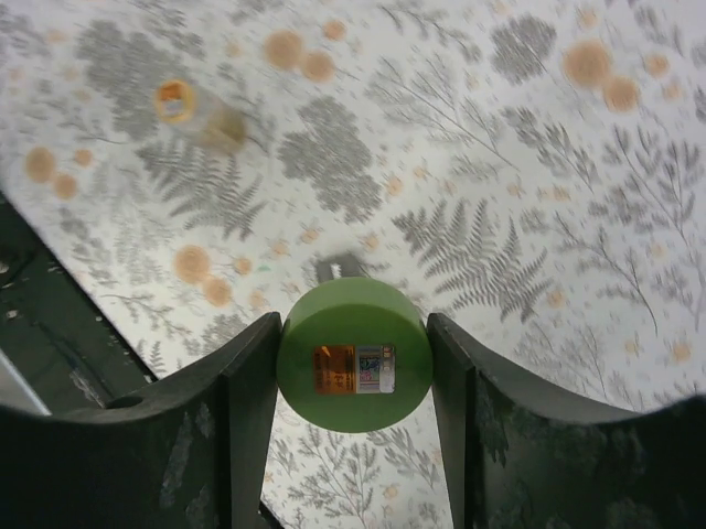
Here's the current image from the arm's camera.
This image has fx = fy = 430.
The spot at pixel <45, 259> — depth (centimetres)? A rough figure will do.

48 centimetres

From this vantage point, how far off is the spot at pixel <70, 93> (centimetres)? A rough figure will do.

47 centimetres

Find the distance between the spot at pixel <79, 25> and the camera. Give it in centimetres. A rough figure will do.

47 centimetres

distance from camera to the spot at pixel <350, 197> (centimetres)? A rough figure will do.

43 centimetres

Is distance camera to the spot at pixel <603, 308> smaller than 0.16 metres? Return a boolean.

false

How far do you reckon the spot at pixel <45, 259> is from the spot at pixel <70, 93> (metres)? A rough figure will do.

0.19 metres

